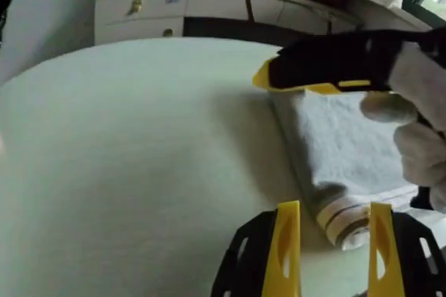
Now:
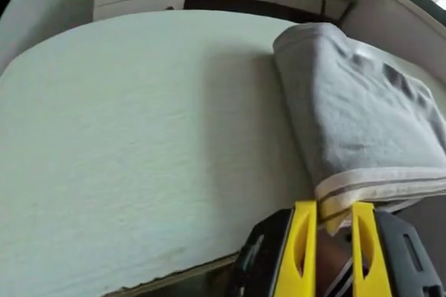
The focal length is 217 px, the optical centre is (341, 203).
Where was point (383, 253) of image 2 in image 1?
moved
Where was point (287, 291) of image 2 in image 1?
moved
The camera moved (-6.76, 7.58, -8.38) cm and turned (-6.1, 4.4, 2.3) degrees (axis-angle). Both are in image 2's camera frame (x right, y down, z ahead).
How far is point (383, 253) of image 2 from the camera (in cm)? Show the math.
Match in image 1: it moved, so can't triangulate
Depth ≈ 8.7 cm
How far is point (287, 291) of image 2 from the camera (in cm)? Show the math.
Match in image 1: it moved, so can't triangulate
Depth ≈ 7.2 cm
